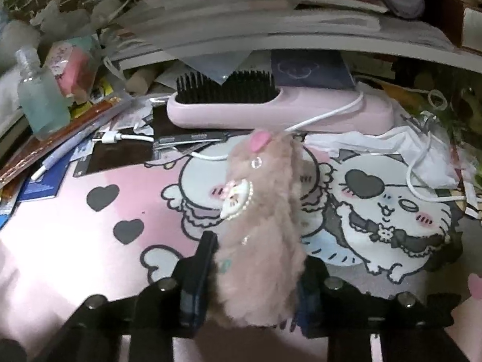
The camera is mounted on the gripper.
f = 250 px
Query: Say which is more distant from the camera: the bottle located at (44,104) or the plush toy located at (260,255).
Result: The bottle.
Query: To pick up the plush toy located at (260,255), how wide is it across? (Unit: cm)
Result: 3.2 cm.
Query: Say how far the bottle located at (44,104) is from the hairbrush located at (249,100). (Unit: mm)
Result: 205 mm.
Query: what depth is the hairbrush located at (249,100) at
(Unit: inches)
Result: 7.3 in.
